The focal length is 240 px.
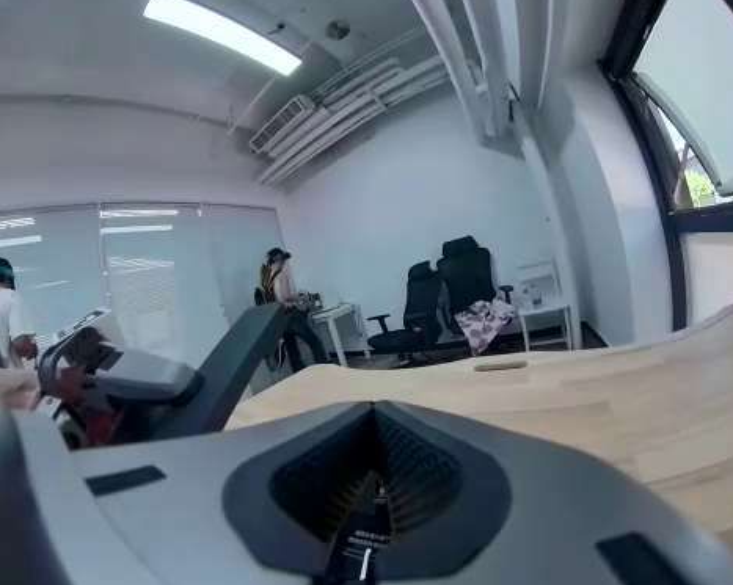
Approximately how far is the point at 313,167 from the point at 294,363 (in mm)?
2643

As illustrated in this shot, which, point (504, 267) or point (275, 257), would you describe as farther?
point (275, 257)

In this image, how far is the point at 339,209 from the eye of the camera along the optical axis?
9.668 feet

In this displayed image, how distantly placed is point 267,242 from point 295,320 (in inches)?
51.57

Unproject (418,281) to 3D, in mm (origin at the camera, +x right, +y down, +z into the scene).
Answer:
(525, -111, 2372)

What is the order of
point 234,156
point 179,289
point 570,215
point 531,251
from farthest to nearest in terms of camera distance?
point 234,156, point 179,289, point 531,251, point 570,215

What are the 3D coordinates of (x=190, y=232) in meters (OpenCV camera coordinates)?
(-1.988, -0.663, 2.302)

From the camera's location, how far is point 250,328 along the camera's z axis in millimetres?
175

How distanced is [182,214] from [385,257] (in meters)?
2.397

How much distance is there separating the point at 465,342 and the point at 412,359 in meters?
0.625

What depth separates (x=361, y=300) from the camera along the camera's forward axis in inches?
118.22

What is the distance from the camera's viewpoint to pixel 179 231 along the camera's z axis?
86.80 inches

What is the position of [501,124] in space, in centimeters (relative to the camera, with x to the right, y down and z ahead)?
(113.9, -142.4, 158.8)

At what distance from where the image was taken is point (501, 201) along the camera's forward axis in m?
1.975

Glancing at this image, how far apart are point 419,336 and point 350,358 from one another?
148.1 cm

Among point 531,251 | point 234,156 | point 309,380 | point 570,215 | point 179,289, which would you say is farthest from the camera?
point 234,156

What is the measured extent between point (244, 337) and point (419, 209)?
2.521m

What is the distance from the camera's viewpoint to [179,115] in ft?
6.993

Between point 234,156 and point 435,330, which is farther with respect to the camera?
point 234,156

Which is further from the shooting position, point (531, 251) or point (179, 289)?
point (179, 289)

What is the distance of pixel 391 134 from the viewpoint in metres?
2.431

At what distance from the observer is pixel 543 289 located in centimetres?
186.8

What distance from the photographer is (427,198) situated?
235.1 centimetres
